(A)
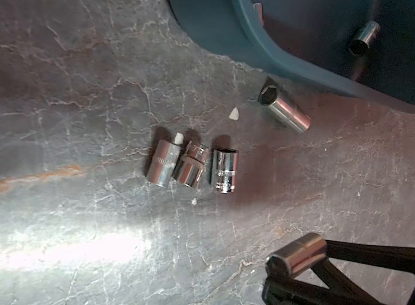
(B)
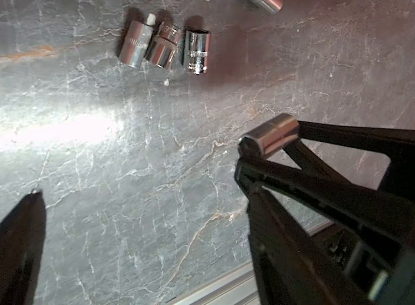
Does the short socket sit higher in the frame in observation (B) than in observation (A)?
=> yes
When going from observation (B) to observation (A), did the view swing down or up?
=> up
